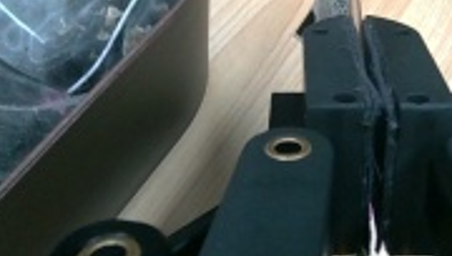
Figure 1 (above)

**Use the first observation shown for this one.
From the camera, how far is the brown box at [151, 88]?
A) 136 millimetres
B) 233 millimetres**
A

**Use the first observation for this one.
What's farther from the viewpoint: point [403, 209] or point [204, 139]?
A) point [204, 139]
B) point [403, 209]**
A

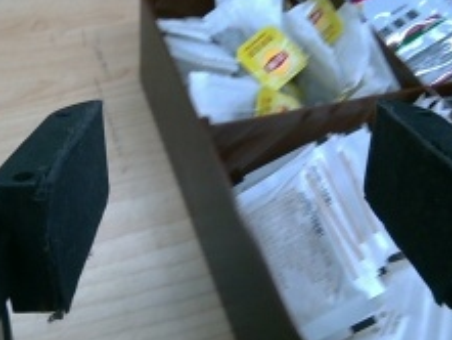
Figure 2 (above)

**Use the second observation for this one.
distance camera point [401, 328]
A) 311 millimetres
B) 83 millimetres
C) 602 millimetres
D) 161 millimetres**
D

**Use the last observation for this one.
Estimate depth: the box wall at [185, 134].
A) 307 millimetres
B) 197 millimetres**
B

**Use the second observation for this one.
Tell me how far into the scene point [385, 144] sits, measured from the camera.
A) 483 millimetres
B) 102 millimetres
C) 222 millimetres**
B

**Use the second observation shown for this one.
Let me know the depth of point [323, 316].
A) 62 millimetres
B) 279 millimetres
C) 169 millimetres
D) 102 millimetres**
C

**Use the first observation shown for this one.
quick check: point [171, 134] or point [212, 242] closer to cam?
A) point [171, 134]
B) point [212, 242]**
B

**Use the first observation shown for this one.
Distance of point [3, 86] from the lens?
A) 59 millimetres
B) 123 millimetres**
B

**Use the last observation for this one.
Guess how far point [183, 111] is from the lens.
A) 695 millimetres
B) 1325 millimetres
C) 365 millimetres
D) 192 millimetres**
D

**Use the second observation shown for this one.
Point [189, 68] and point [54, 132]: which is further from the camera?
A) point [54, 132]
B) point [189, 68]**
B

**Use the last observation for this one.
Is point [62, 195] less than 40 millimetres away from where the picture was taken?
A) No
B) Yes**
A

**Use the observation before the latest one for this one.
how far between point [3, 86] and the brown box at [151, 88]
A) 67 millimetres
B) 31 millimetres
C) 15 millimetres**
B

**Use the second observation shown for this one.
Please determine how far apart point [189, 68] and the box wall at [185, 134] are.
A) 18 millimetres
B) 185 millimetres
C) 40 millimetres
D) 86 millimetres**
C

